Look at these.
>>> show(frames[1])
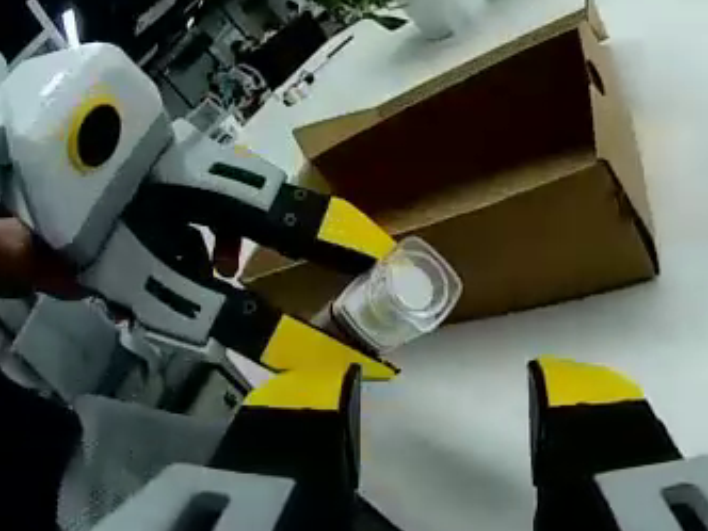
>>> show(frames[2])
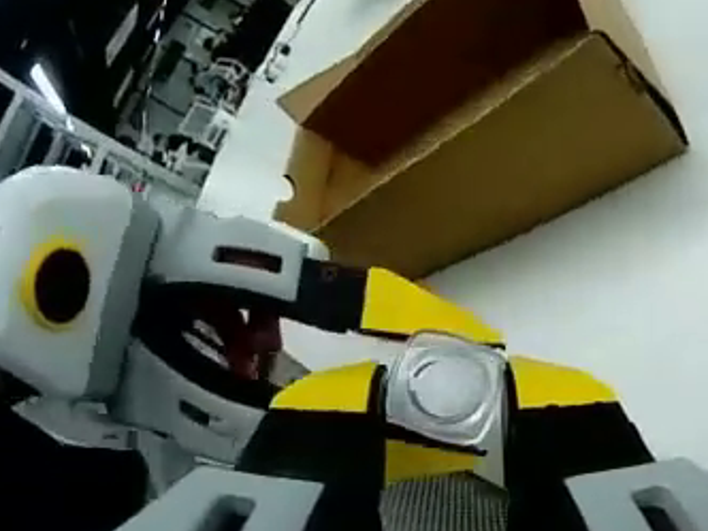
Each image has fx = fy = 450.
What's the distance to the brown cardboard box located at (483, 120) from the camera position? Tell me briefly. About 174 mm from the camera.
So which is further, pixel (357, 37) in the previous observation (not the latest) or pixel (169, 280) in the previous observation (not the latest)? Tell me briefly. My answer is pixel (357, 37) in the previous observation (not the latest).
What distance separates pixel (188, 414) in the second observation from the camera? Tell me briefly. I'd estimate 145 mm.
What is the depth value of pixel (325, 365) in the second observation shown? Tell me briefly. I'd estimate 399 mm.
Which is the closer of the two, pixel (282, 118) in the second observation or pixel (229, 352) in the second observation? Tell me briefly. Pretty sure it's pixel (229, 352) in the second observation.
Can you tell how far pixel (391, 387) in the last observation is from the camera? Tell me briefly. Depth: 108 mm.
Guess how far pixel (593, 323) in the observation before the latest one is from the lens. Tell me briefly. About 219 mm.
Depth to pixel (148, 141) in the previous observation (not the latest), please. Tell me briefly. Somewhere near 169 mm.
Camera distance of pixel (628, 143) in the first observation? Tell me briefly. 217 mm, roughly.
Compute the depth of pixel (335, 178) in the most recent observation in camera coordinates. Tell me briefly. Around 415 mm.
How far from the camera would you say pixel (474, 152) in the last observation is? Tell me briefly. Pixel (474, 152) in the last observation sits about 194 mm away.
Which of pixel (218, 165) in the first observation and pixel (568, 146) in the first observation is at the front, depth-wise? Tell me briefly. pixel (218, 165) in the first observation
